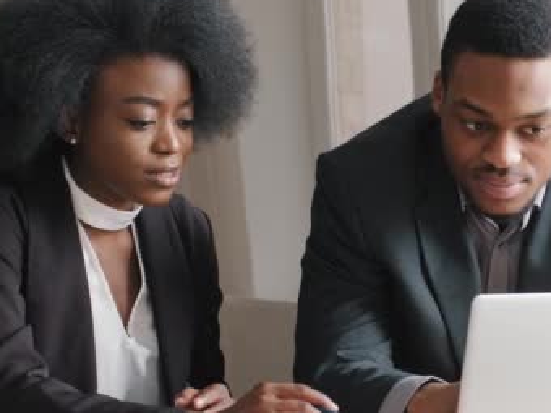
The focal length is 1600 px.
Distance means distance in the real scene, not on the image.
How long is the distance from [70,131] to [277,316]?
1573 millimetres

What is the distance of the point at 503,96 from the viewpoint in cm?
233

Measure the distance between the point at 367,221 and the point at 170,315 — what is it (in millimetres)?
387

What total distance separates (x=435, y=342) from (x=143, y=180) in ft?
1.72

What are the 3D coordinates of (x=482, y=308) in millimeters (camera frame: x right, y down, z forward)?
(231, 114, 1779)

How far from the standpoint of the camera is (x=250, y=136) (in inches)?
162

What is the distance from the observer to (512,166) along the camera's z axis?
2353 mm

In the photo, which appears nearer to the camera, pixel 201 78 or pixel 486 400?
pixel 486 400

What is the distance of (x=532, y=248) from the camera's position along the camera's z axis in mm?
2511

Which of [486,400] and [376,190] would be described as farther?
[376,190]

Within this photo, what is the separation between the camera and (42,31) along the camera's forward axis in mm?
2607

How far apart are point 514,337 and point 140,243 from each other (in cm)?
102

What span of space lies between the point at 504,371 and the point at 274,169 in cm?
235

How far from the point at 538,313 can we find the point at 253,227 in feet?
7.69

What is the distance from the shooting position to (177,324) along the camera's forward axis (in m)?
2.67

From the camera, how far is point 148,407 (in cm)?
219

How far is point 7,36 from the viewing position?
8.64 ft

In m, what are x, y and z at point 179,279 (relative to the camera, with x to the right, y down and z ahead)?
(-0.16, 0.12, 2.71)

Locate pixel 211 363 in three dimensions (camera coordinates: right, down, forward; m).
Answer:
(-0.11, 0.28, 2.80)

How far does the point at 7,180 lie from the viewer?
259cm

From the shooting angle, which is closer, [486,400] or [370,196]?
[486,400]
